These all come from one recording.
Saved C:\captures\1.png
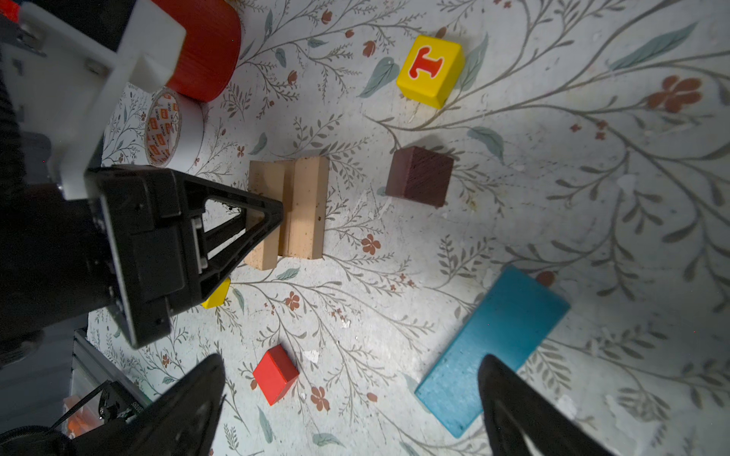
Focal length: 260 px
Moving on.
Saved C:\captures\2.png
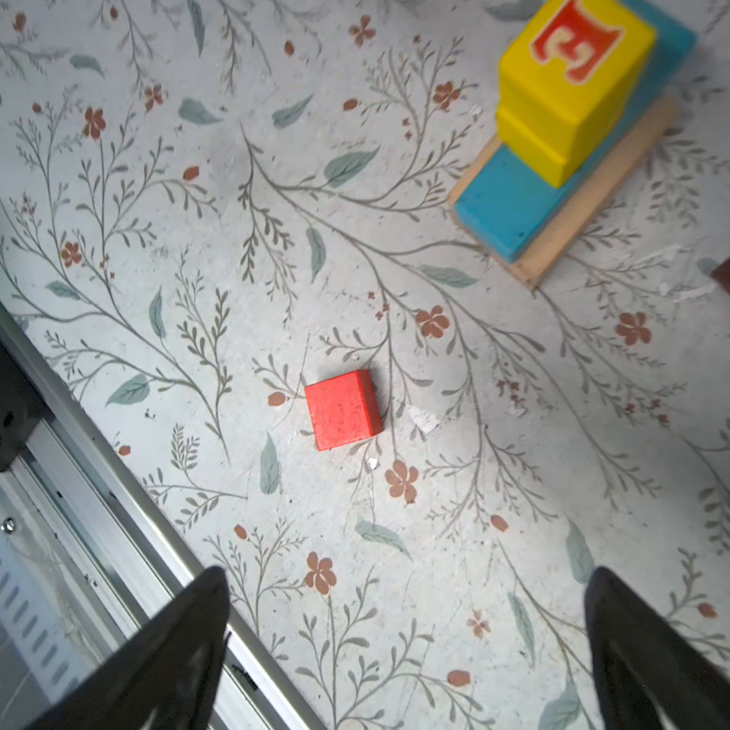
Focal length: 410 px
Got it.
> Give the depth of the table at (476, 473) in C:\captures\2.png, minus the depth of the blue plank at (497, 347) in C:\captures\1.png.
0.060 m
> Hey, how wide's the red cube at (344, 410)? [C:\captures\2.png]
approx. 0.033 m
